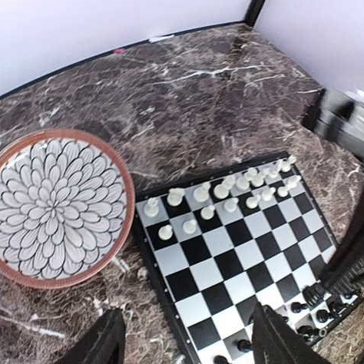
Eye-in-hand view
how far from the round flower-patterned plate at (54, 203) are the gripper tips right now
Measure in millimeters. 269 mm
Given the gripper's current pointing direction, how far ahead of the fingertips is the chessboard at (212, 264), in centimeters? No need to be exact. 18 cm
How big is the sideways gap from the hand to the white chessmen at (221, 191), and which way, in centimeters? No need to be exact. 5 cm to the right
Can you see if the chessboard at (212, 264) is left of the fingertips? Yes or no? No
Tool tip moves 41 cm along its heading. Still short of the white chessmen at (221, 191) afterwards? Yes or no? No
